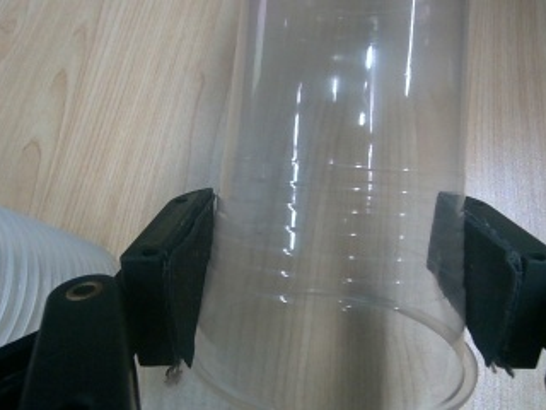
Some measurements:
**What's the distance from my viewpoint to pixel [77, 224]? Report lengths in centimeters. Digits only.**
19.1

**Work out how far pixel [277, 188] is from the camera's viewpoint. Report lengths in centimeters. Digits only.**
13.9

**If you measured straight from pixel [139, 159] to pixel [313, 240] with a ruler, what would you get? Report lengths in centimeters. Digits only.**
10.9

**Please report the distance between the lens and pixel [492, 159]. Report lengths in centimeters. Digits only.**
16.1

